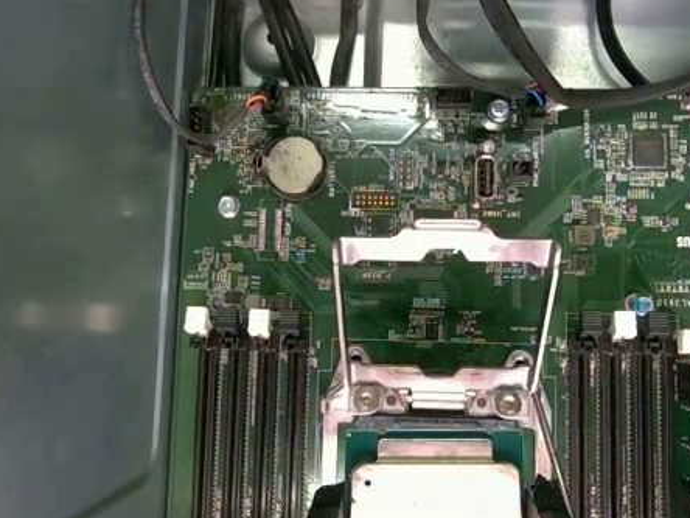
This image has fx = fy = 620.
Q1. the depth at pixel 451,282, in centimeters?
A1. Looks like 20.9 cm.

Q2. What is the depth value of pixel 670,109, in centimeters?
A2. 20.5 cm from the camera.

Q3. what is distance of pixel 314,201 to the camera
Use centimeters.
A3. 21.7 cm from the camera.

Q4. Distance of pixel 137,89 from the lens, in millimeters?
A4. Around 191 mm.

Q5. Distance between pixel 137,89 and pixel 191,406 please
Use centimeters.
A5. I'd say 10.5 cm.

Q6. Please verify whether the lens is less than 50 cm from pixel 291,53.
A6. yes

